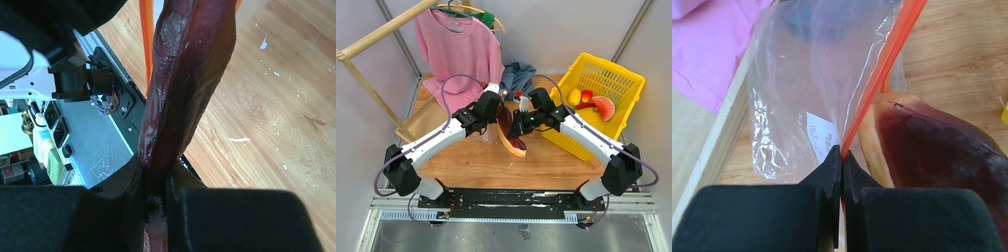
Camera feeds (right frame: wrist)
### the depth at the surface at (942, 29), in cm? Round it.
33 cm

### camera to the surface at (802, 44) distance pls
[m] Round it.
0.32 m

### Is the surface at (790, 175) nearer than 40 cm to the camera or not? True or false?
true

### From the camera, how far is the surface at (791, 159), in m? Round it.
0.32 m

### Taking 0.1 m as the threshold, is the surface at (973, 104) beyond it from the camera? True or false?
true

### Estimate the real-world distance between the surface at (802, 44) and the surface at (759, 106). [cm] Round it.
12 cm

